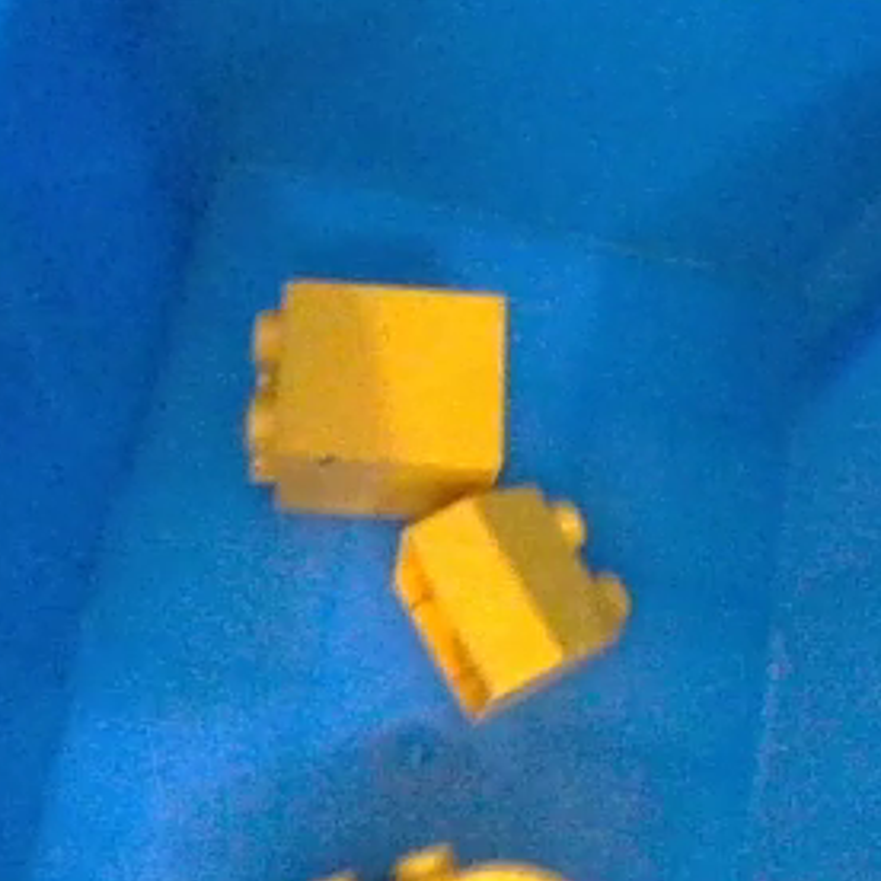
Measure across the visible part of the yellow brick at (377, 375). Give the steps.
Actual size ≈ 3.9 cm
Endpoints: (370, 512), (383, 289)
Size in pixels = sqrt((383 - 370)^2 + (512 - 289)^2) = 223 px
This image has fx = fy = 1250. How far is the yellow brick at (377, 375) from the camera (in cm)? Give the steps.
Depth = focal length * actual size / size in pixels = 1250 * 3.9 / 223 = 21.9 cm
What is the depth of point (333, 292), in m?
0.215
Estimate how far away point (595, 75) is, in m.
0.220
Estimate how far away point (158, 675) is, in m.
0.226
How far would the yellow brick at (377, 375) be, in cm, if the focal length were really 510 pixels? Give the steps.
Depth = focal length * actual size / size in pixels = 510 * 3.9 / 223 = 8.9 cm
